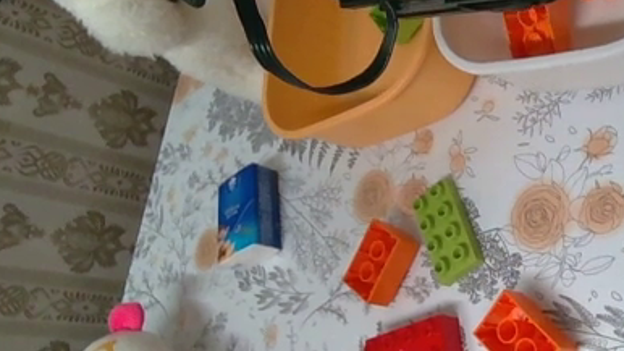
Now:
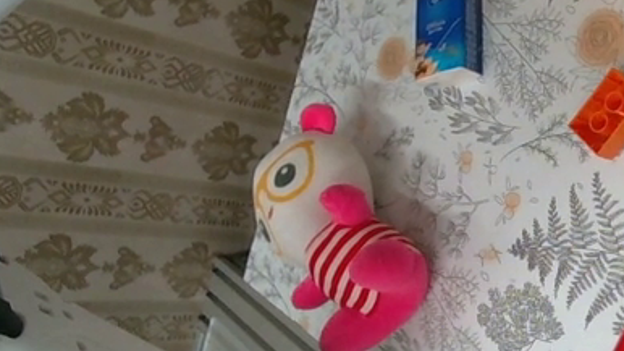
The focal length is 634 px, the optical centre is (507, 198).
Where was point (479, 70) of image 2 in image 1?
[277, 245]
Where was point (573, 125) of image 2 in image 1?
[346, 279]
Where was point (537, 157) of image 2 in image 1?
[330, 318]
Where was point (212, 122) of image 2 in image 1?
[37, 343]
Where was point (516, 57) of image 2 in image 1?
[307, 227]
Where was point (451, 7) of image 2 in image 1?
[246, 191]
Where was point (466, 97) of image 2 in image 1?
[269, 273]
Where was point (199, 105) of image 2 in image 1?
[21, 328]
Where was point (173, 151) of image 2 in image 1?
out of view
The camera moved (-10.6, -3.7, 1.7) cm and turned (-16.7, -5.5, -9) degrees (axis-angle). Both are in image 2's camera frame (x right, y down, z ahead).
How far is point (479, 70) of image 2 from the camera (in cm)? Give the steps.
Match in image 1: (277, 245)
Lens distortion: small
Without the rotation = (277, 245) rotated by (16.7, 5.5, 9) degrees = (348, 28)
Disparity in x = 348 - 479 = -131 px
Pixels from centre = 348 - 507 = -159 px
Depth = (focal length × move right - pixels from centre × move ahead) / disparity = (634 × (-10.6) - (-159) × 1.7) / (-131) = (-6720.4 - (-270.3)) / (-131) = -6450.1 / (-131) = 49.2 cm
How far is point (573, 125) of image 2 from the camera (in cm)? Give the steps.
Match in image 1: (346, 279)
Lens distortion: small
Without the rotation = (346, 279) rotated by (16.7, 5.5, 9) degrees = (412, 72)
Disparity in x = 412 - 573 = -161 px
Pixels from centre = 412 - 507 = -95 px
Depth = (focal length × move right - pixels from centre × move ahead) / disparity = (634 × (-10.6) - (-95) × 1.7) / (-161) = (-6720.4 - (-161.5)) / (-161) = -6558.9 / (-161) = 40.7 cm
